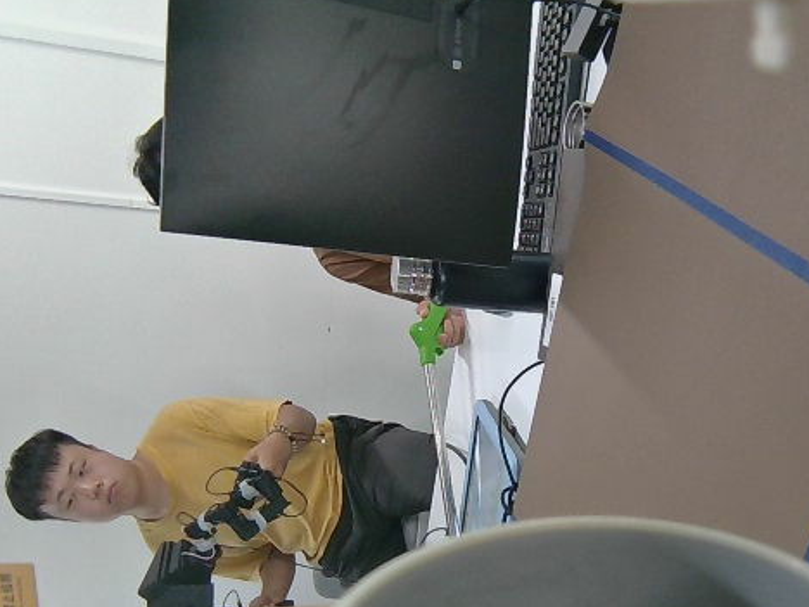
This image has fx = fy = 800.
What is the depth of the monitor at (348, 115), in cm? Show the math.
Actual size ≈ 31.0 cm
Opposite edges: (165, 103), (522, 128)
Size in pixels = √((522 − 165)² + (128 − 103)²) = 358 px
Depth = focal length × actual size ÷ size in pixels = 800 × 31.0 ÷ 358 = 69.3 cm
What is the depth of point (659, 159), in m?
0.572
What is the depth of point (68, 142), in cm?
226.1
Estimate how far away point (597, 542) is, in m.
0.154
